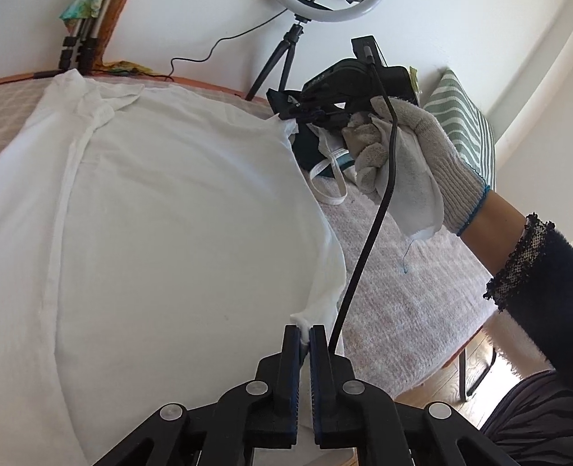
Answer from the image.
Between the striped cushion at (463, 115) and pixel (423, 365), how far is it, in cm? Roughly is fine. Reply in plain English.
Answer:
distance from pixel (423, 365) to the striped cushion at (463, 115) is roughly 89 cm
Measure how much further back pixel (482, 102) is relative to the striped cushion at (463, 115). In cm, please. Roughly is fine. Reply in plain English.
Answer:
The depth gap between the striped cushion at (463, 115) and the farther pixel (482, 102) is 17 cm.
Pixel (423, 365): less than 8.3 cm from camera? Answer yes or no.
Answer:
No.
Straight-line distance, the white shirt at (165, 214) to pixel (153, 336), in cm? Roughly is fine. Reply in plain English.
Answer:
The direct distance between the white shirt at (165, 214) and pixel (153, 336) works out to 9 cm.
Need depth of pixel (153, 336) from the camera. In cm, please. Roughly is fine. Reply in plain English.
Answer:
Measured from the camera, pixel (153, 336) is 12 cm away.
